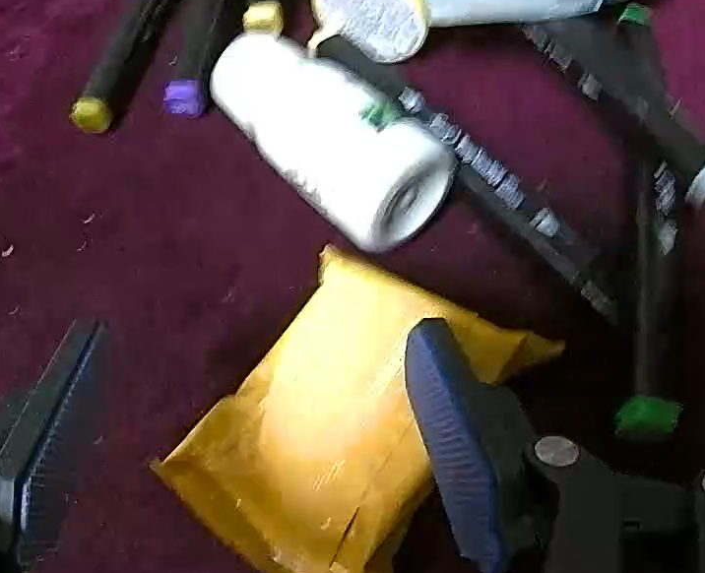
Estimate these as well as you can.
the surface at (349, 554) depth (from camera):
12.1 cm
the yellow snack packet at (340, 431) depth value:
13.0 cm
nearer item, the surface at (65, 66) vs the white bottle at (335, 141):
The white bottle at (335, 141)
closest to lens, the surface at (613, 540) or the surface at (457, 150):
The surface at (613, 540)
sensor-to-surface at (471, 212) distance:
17.2 cm
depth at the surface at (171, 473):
13.5 cm
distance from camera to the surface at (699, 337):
14.9 cm
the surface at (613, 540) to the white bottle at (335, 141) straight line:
11.5 cm
